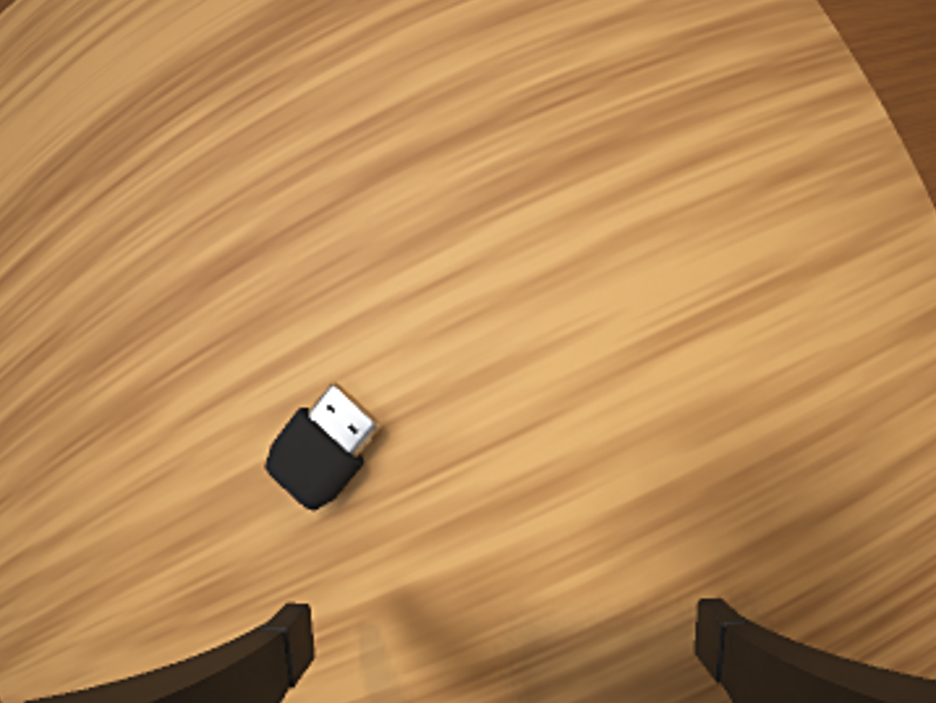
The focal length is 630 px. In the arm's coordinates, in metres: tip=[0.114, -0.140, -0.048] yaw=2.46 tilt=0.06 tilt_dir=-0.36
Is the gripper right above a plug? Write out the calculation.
Plug: pixel (322, 448)
Where the gripper would land: (511, 581)
Gap right in the image ≈ -0.048 m
Gap up in the image ≈ 0.038 m
Image right, in the arm's axes = (cos(yaw), sin(yaw)) = (cos(2.46), sin(2.46)) = (-0.777, 0.630)
Image up, in the arm's axes = (-sin(yaw), cos(yaw)) = (-0.630, -0.777)
Move = gap right * image right + gap up * image up = -0.048 * (-0.777, 0.630) + 0.038 * (-0.630, -0.777) = (0.013, -0.060) m
Goal = tip + move = (0.114, -0.140) + (0.013, -0.060) = (0.127, -0.200) m
Length of the move = sqrt(0.013^2 + (-0.060)^2) = 0.061 m
Lined up (within 0.02 m)? 0.061 >= 0.02, so no
